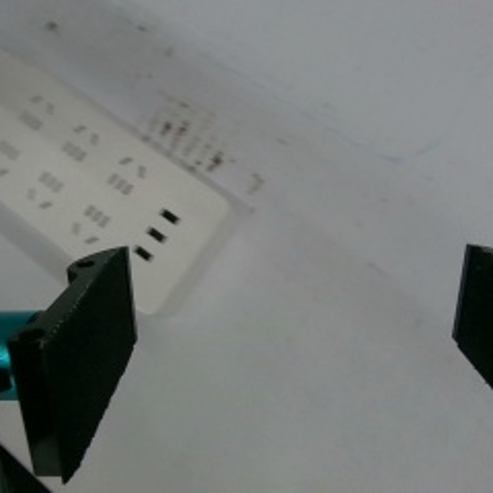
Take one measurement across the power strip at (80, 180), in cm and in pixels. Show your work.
Physical size ~ 8.6 cm
Endpoints: (42, 232), (120, 127)
Size in the image = sqrt((120 - 42)**2 + (232 - 127)**2) = 131 px
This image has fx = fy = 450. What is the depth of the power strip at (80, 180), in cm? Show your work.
Distance from the camera = focal length * physical size / size in the image = 450 * 8.6 / 131 = 29.5 cm
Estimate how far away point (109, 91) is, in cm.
33.3
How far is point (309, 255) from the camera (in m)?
0.288
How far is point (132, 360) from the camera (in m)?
0.293
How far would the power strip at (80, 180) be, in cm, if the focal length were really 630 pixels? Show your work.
Distance from the camera = focal length * physical size / size in the image = 630 * 8.6 / 131 = 41.4 cm
